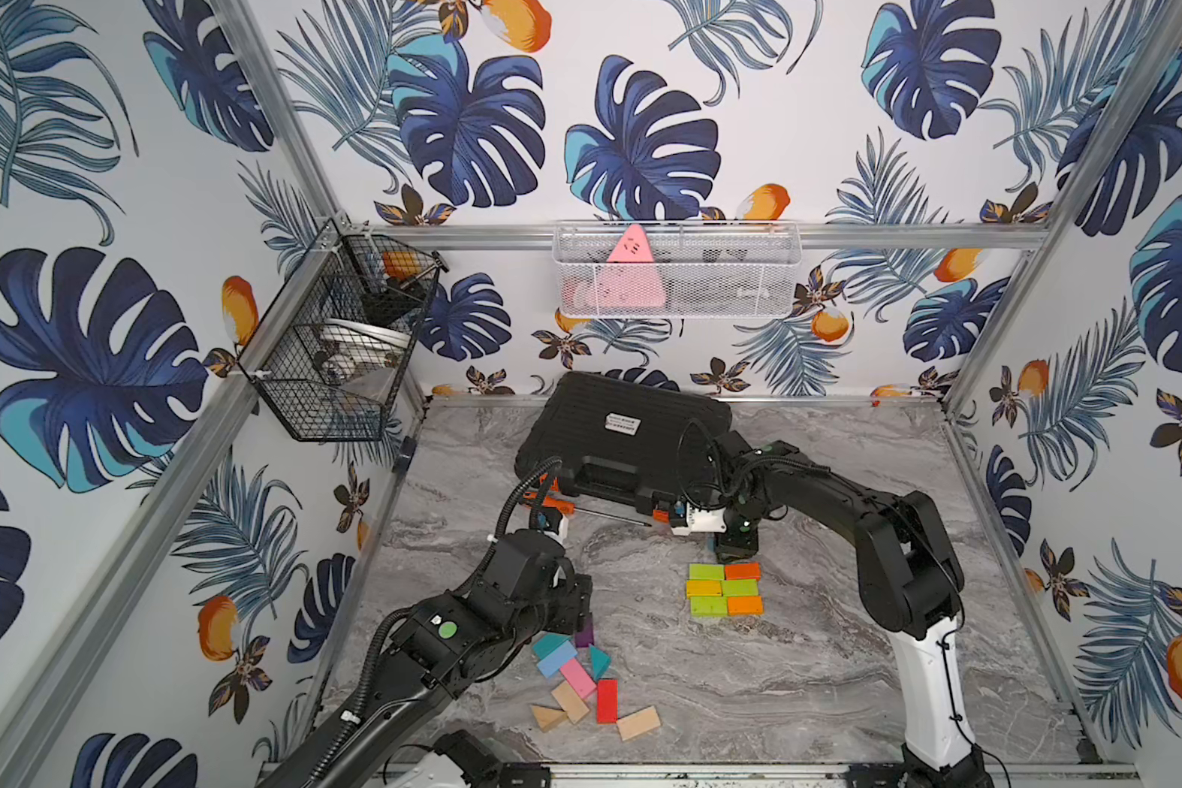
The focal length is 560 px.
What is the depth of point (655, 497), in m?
1.003
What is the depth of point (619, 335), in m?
1.156
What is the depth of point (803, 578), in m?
0.973
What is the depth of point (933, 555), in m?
0.588
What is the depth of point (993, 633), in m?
0.913
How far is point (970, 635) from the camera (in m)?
0.912
